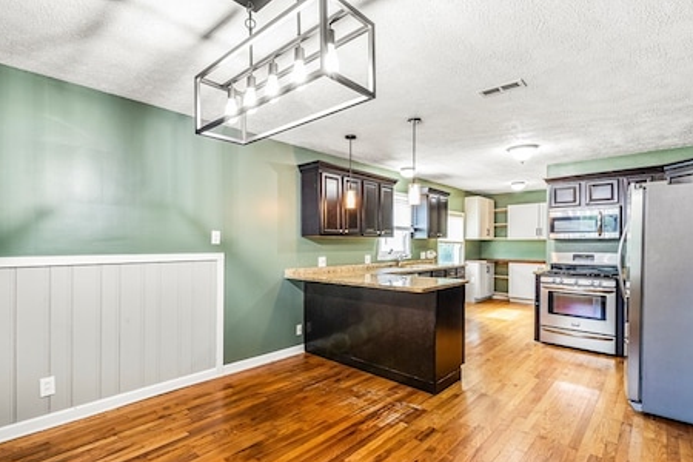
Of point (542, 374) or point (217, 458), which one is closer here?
point (217, 458)

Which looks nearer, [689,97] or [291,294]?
[689,97]

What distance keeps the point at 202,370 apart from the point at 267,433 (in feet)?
4.10

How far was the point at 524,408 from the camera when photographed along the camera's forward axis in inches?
119

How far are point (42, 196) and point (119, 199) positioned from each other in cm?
51

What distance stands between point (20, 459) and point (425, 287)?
302cm

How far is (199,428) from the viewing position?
256cm

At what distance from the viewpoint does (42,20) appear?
2.01 m

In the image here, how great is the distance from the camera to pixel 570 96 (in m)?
3.20

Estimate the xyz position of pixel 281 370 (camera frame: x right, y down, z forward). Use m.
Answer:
(-0.69, 1.45, 3.80)

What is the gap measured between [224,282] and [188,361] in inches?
31.3

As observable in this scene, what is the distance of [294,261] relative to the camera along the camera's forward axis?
14.6ft

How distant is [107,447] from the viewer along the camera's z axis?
231 centimetres

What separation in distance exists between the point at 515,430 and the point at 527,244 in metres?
6.74

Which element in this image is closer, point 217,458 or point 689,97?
point 217,458

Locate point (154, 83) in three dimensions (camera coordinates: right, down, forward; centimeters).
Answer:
(-147, -111, 280)

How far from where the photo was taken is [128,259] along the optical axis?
3.00 meters

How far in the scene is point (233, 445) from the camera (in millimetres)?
2350

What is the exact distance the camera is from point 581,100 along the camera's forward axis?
3.30 metres

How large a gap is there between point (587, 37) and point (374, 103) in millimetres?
1554

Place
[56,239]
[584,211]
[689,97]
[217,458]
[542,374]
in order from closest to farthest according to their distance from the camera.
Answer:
[217,458] → [56,239] → [689,97] → [542,374] → [584,211]

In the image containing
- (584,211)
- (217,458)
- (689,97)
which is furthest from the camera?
(584,211)

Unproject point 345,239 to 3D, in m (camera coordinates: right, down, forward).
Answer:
(-0.03, 0.13, 5.17)
